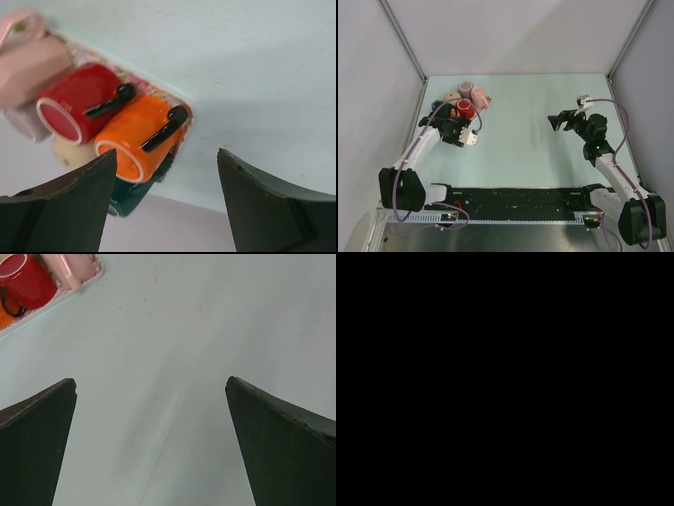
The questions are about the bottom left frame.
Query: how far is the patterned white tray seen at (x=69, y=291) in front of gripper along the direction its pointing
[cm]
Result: 35.1 centimetres from the fingertips.
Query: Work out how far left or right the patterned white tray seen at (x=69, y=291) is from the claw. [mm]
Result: Around 168 millimetres left.
